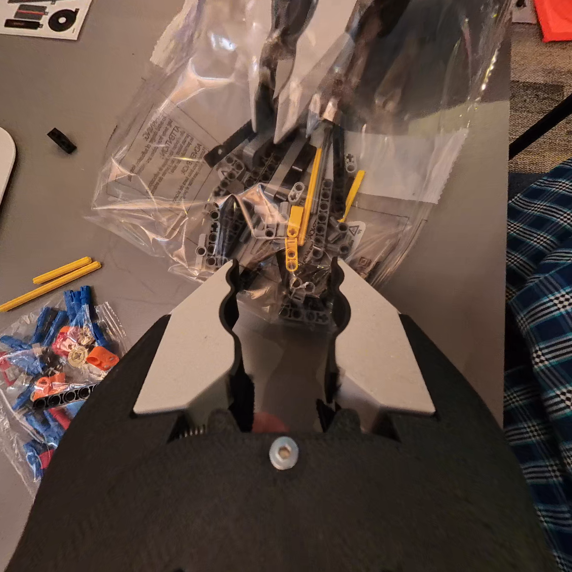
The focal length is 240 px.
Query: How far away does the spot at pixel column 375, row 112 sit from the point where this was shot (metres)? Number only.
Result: 0.171
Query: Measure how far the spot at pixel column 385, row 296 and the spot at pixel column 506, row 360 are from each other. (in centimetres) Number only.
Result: 10.9
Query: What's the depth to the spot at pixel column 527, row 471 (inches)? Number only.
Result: 5.8
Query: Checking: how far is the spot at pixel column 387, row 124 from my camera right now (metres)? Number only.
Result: 0.170
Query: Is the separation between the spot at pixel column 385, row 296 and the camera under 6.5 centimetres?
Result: no
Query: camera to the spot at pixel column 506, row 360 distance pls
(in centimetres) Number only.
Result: 17.5
